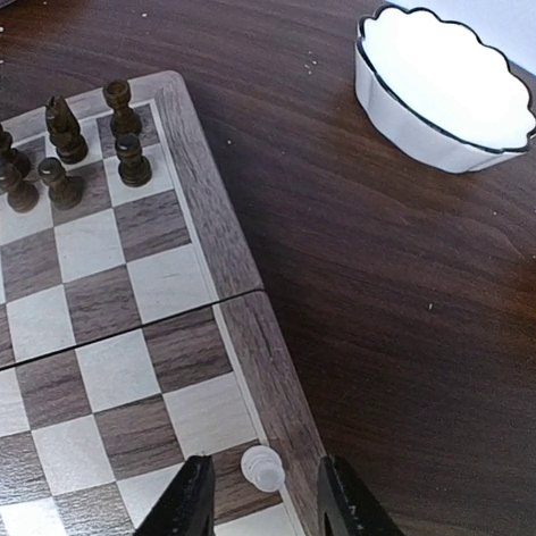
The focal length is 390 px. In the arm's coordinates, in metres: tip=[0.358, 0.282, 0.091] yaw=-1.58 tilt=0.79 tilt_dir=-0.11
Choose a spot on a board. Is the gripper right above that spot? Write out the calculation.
Board: pixel (91, 345)
Where the gripper would land: (253, 454)
Gap right in the image ~ -0.067 m
Gap up in the image ~ 0.043 m
Image right, in the arm's axes = (cos(yaw), sin(yaw)) = (cos(-1.58), sin(-1.58)) = (-0.009, -1.000)
Image up, in the arm's axes = (-sin(yaw), cos(yaw)) = (1.000, -0.009)
Move = gap right * image right + gap up * image up = -0.067 * (-0.009, -1.000) + 0.043 * (1.000, -0.009) = (0.044, 0.067) m
Goal = tip + move = (0.358, 0.282) + (0.044, 0.067) = (0.402, 0.349) m
Distance to move = sqrt(0.044**2 + 0.067**2) = 0.080 m
Lined up (within 0.02 m)? 0.080 >= 0.02, so no
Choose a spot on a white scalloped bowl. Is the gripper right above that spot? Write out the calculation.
White scalloped bowl: pixel (440, 91)
Where the gripper would land: (253, 454)
Gap right in the image ~ 0.144 m
Gap up in the image ~ 0.230 m
Image right, in the arm's axes = (cos(yaw), sin(yaw)) = (cos(-1.58), sin(-1.58)) = (-0.009, -1.000)
Image up, in the arm's axes = (-sin(yaw), cos(yaw)) = (1.000, -0.009)
Move = gap right * image right + gap up * image up = 0.144 * (-0.009, -1.000) + 0.230 * (1.000, -0.009) = (0.229, -0.146) m
Goal = tip + move = (0.358, 0.282) + (0.229, -0.146) = (0.587, 0.136) m
Distance to move = sqrt(0.229**2 + (-0.146)**2) = 0.272 m
Lined up (within 0.02 m)? 0.272 >= 0.02, so no
